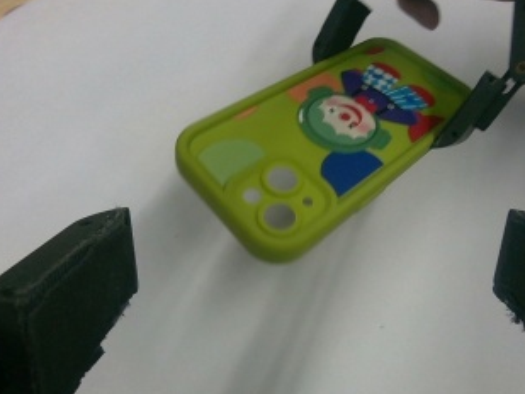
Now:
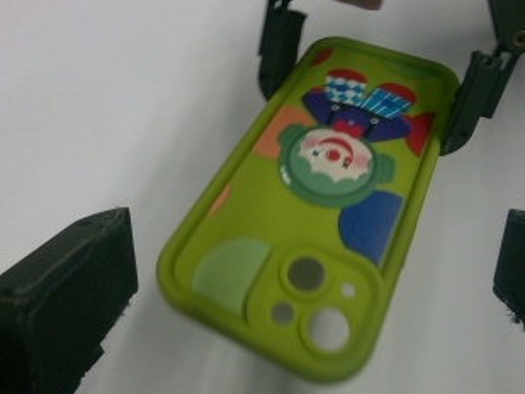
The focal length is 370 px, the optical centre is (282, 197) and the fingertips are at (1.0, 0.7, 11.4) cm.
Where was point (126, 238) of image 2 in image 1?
[289, 217]
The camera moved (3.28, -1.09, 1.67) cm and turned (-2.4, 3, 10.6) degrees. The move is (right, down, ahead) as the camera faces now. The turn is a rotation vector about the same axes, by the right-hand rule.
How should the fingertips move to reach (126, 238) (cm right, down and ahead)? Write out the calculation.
In image 1: (289, 217)
Lens distortion: small
Corrected for the turn = (289, 217) rotated by (2.4, -3, -10.6) degrees = (272, 202)
Shift in x = 272 − 126 = 146 px
Pixels from centre = 272 − 282 = -10 px
Depth = (focal length × move right − pixels from centre × move ahead) / shift = (370 × 3.28 − (-10) × 1.67) / 146 = (1213.6 − (-16.7)) / 146 = 1230.3 / 146 = 8.4 cm
Right of the camera = (x − centre x) × depth / focal length = (126 − 282) × 8.4 / 370 = -3.5 cm
Down from the camera = (y − centre y) × depth / focal length = (238 − 197) × 8.4 / 370 = 0.9 cm
Offset = (right, down, depth) − fingertips = (-3.5, 0.9, 8.4) − (1.0, 0.7, 11.4) = (-4.5, 0.2, -3.0) cm
Between the fingers? maybe
